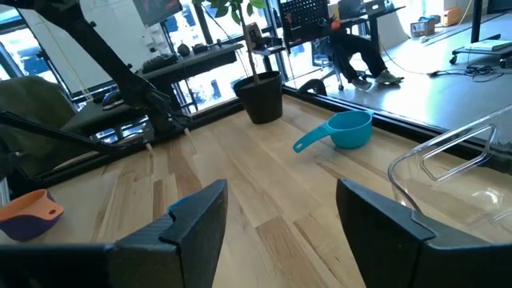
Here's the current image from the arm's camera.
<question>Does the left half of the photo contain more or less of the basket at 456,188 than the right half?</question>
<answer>Less</answer>
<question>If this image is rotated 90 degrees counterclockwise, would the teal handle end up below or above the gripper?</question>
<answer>Above</answer>
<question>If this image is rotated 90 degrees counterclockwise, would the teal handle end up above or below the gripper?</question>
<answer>Above</answer>
